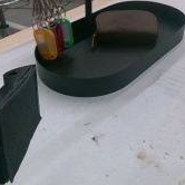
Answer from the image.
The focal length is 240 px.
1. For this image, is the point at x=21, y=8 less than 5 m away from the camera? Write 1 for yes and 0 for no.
1
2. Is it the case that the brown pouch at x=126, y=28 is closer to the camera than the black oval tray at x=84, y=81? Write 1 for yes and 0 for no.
0
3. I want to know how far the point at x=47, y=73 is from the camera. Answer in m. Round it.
0.31 m
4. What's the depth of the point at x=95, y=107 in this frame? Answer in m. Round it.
0.30 m
